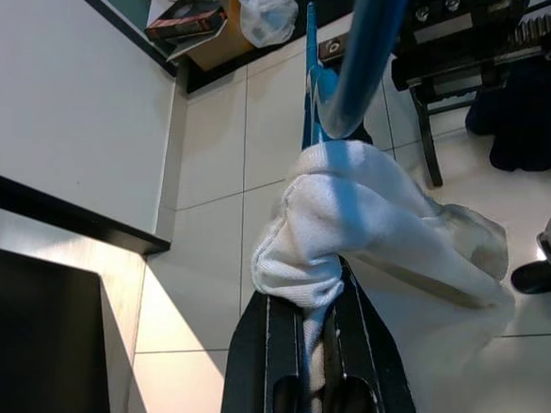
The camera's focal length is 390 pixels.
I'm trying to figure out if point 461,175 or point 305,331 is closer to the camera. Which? Point 305,331 is closer.
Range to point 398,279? Roughly 5.1 in from the viewpoint.
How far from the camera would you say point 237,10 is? Point 237,10 sits about 56.5 in away.
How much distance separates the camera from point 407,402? Roughly 2.7 in.
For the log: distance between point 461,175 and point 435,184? It's about 2.8 in.
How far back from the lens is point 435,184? 37.9 in, roughly.
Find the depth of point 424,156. I'd say 39.5 in.
